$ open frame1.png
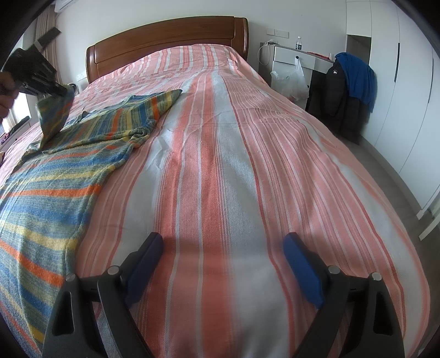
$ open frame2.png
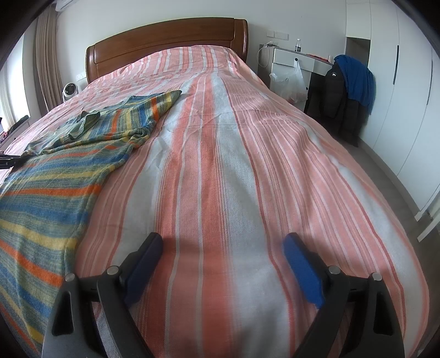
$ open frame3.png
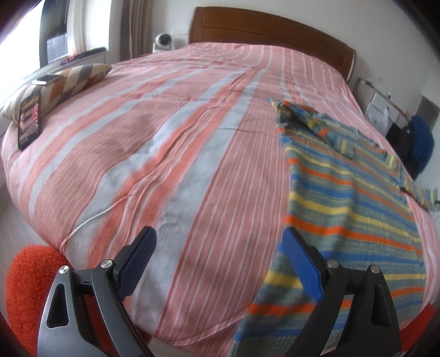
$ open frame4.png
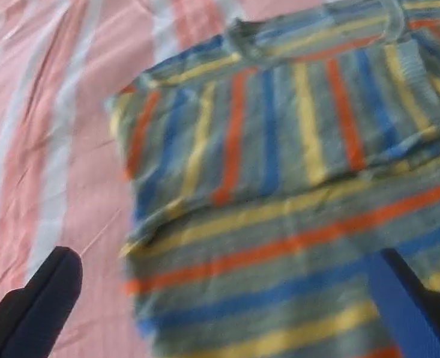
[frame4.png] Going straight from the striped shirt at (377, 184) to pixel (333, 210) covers 1.3 inches.
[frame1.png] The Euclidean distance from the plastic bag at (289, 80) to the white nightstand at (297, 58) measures 9.6 inches.
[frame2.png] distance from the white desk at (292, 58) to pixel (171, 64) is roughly 40.1 inches
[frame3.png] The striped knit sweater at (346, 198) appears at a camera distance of 6.6 inches.
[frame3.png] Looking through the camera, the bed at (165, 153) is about 7.4 inches away.
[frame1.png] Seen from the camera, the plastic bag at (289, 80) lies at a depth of 45.7 inches.
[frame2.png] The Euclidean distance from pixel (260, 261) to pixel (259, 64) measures 75.7 inches.
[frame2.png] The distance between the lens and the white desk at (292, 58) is 41.5 inches.
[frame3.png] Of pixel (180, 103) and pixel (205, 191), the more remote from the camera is pixel (180, 103).
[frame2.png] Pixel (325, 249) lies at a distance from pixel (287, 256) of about 1.1 inches.
